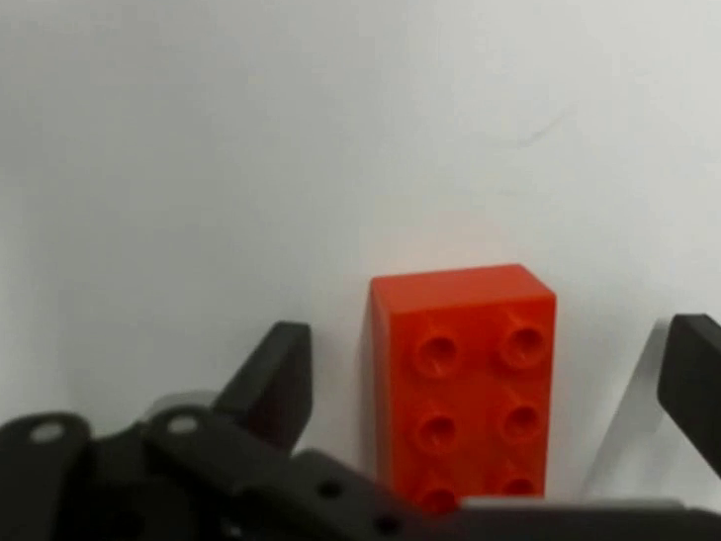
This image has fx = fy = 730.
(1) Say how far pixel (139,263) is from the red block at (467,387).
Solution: 73 millimeters
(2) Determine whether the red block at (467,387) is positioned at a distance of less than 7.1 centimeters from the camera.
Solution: nope
